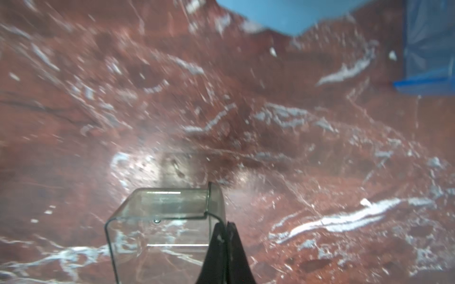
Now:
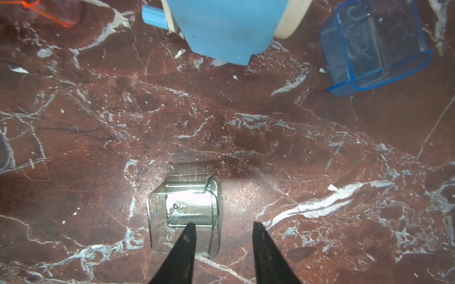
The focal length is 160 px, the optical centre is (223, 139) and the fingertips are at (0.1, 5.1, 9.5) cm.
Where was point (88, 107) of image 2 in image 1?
[54, 75]
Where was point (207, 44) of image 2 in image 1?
out of view
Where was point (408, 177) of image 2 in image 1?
[451, 197]
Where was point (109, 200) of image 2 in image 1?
[92, 200]
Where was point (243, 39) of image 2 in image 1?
out of view
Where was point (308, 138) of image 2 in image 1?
[352, 144]
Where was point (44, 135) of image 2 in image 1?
out of view
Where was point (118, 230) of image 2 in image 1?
[106, 233]
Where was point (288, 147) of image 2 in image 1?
[325, 152]
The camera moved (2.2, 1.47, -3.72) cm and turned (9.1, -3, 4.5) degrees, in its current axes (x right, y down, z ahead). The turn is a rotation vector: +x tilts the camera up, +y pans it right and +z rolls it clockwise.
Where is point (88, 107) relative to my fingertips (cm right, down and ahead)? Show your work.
Same point in image 1: (54, 75)
Lens distortion: small
Without the rotation = (54, 75) rotated by (-9.1, 3, -4.5) degrees = (74, 117)
Disparity in x = 74 − 88 = -14 px
Pixels from centre = 74 − 223 = -149 px
Depth = (focal length × move right − pixels from centre × move ahead) / disparity = (160 × 2.2 − (-149) × (-3.72)) / (-14) = (352 − 554.28) / (-14) = -202.28 / (-14) = 14.4 cm
Right of the camera ≈ -12.2 cm
Down from the camera ≈ -2.7 cm
Offset = (right, down, depth) − fingertips = (-12.2, -2.7, 14.4) − (0.1, 5.1, 9.5) = (-12.3, -7.8, 4.9) cm
Between the fingers? no
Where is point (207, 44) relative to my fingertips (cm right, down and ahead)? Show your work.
Same point in image 1: out of view, so can't triangulate
Depth ≈ 11.0 cm
Right of the camera ≈ -1.1 cm
Down from the camera ≈ -6.1 cm
Offset = (right, down, depth) − fingertips = (-1.1, -6.1, 11.0) − (0.1, 5.1, 9.5) = (-1.2, -11.2, 1.5) cm
Between the fingers? no
